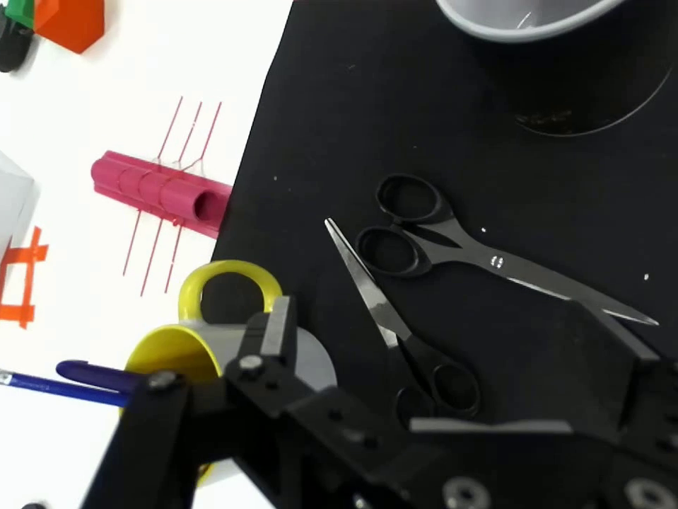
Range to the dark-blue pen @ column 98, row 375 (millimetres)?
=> 265 mm
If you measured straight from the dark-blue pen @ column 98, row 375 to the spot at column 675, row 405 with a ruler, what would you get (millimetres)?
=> 252 mm
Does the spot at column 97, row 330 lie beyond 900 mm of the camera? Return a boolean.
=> false
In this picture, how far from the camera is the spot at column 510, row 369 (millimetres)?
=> 265 mm
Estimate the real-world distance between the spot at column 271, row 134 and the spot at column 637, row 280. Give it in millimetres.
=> 257 mm
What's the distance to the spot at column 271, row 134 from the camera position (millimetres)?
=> 382 mm
